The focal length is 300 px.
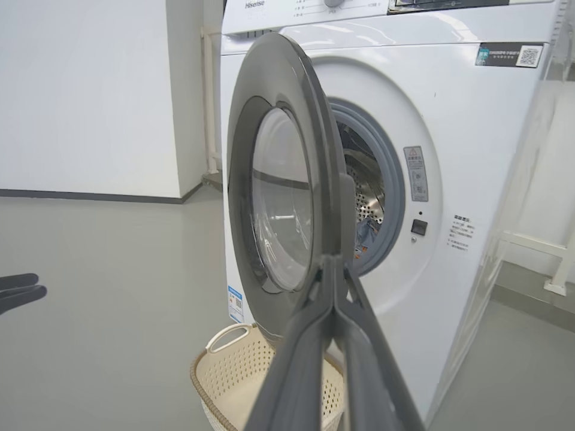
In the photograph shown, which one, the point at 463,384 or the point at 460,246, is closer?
the point at 460,246

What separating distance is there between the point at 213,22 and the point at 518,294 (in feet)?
6.267

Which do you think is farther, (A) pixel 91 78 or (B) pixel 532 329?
(A) pixel 91 78

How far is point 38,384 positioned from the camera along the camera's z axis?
0.660 m

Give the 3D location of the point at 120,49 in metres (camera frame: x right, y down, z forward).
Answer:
(-0.798, -0.799, 1.469)

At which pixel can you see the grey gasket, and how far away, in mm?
(393,180), 428 mm

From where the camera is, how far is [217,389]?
0.626 metres

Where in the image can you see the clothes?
(366, 229)

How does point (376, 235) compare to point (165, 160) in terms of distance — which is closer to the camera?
point (376, 235)

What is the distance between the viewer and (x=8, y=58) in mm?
1475

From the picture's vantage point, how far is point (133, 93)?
153.6cm

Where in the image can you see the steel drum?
(369,191)

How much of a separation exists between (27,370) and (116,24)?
147.0 cm

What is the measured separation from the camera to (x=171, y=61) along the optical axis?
4.933ft

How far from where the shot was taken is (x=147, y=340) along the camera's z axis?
0.798 metres

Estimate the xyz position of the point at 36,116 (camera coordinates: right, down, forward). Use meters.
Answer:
(-1.256, -0.498, 1.563)

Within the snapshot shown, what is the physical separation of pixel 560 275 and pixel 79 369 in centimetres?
141.6

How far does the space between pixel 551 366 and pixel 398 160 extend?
2.721ft

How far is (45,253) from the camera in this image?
1.203 m

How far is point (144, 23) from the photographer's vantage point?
143.2 cm
